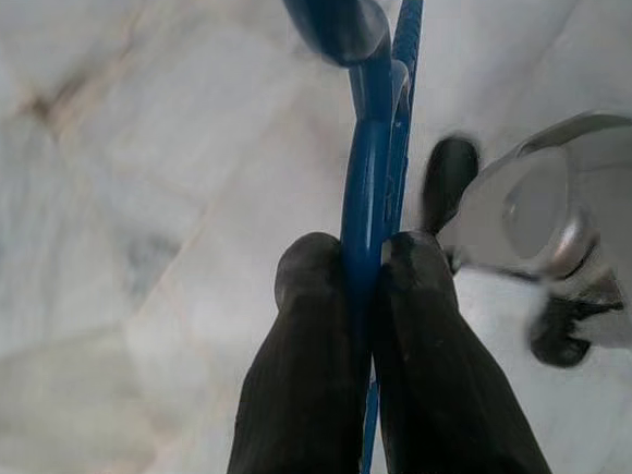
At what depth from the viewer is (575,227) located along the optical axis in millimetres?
223

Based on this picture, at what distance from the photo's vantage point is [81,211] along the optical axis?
614mm

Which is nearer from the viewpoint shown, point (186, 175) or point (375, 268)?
point (375, 268)

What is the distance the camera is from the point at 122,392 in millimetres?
644

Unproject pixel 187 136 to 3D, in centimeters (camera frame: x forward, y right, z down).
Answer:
(59.1, -17.1, -13.3)

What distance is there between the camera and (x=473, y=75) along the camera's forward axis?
22.01 inches

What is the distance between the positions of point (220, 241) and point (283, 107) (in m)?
0.200

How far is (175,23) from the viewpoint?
0.567 m

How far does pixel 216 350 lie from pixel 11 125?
0.421 metres

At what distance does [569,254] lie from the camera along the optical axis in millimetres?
231

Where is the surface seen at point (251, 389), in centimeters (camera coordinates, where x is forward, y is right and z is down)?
(6.7, -1.0, 2.4)

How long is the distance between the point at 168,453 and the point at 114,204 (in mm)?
378

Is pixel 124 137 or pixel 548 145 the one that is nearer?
pixel 548 145

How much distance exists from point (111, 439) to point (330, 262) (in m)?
0.712

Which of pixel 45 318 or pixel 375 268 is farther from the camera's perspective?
pixel 45 318

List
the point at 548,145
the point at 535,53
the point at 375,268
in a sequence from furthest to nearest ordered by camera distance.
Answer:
the point at 535,53, the point at 548,145, the point at 375,268

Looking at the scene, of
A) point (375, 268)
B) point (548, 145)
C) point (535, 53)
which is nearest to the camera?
point (375, 268)

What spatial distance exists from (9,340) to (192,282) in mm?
293

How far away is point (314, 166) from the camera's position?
584 mm

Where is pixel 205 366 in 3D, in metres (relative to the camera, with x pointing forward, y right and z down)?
(0.633, -0.160, 0.189)

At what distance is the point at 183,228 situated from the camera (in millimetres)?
609

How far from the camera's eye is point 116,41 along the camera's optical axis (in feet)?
1.896

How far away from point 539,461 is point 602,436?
2.268ft
